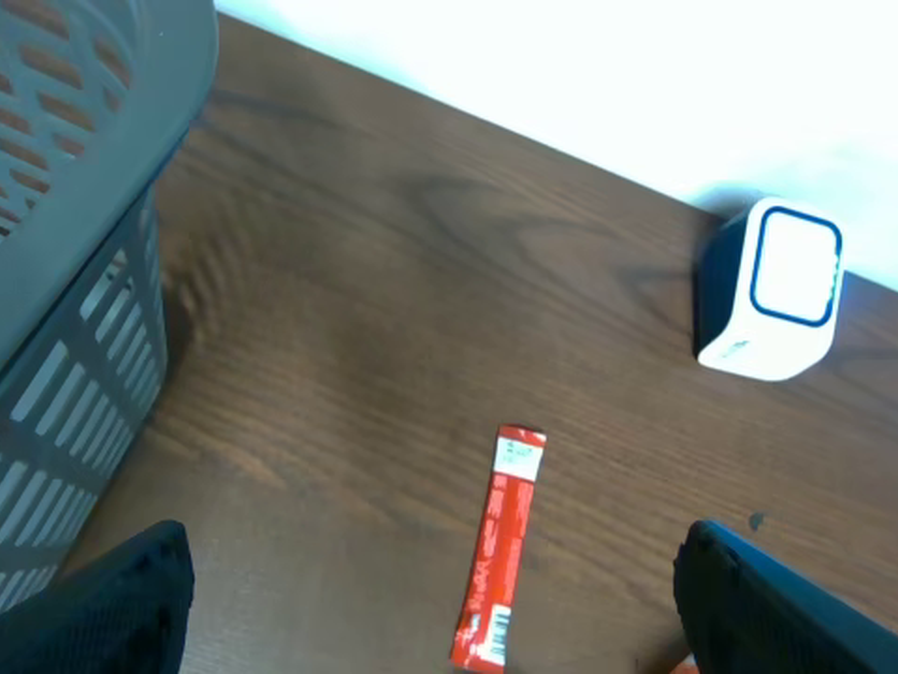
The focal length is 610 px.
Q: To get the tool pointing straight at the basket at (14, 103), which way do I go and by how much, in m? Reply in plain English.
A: Needs 0.173 m to the left and 0.050 m up to point at the basket at (14, 103).
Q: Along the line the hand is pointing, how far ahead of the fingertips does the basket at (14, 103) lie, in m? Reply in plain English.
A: 0.194 m in the pointing direction.
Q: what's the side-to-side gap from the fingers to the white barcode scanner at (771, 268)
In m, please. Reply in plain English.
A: Probably 0.254 m to the right.
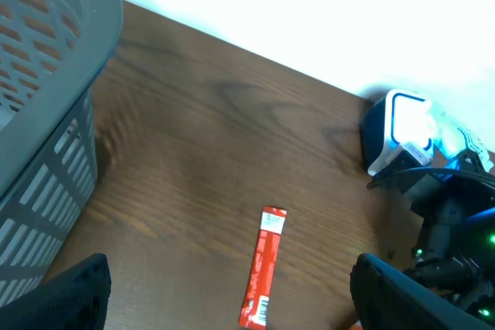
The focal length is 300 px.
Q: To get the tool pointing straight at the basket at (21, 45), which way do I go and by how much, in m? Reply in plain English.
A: Needs 0.173 m to the left and 0.050 m up to point at the basket at (21, 45).
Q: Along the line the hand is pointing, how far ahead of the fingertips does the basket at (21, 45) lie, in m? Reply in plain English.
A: 0.193 m in the pointing direction.
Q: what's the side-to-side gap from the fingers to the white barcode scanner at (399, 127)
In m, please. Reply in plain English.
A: Probably 0.254 m to the right.
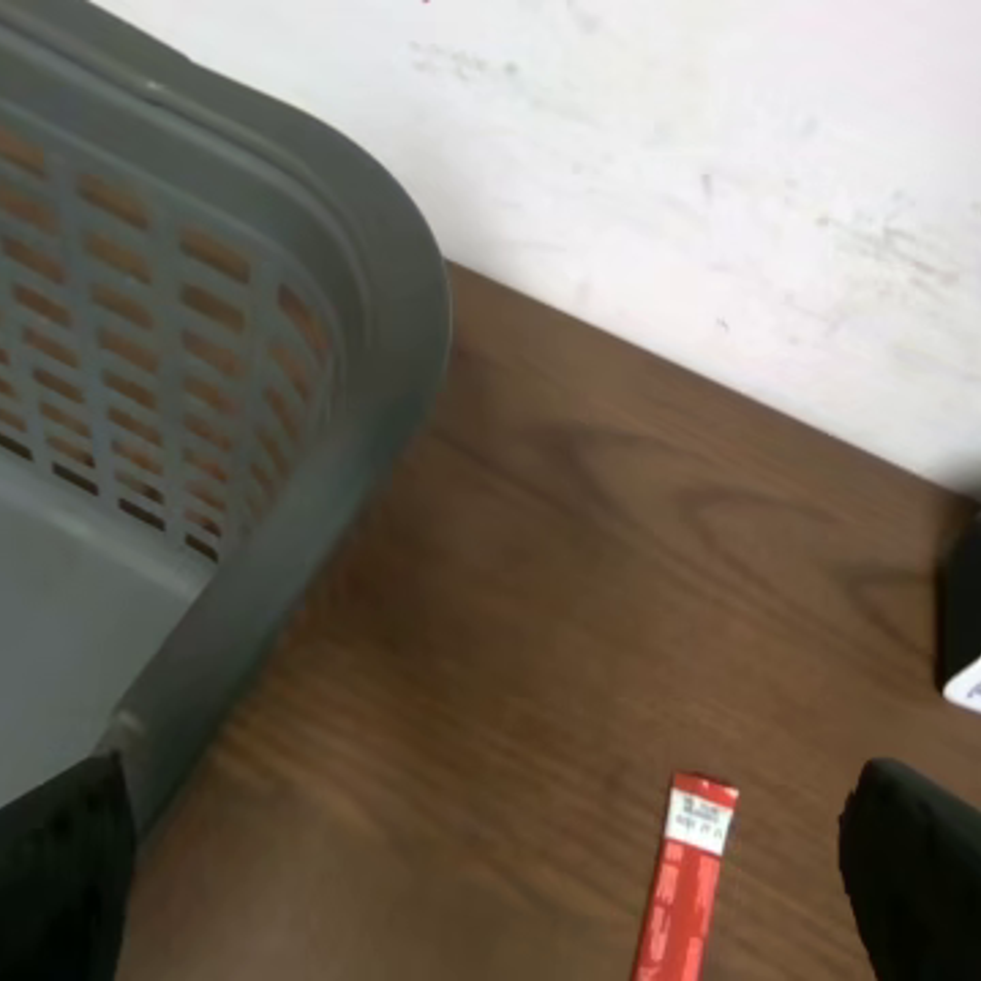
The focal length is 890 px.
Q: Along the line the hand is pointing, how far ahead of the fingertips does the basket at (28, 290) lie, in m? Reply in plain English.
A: 0.250 m in the pointing direction.
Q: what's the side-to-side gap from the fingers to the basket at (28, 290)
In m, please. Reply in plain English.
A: Probably 0.168 m to the left.
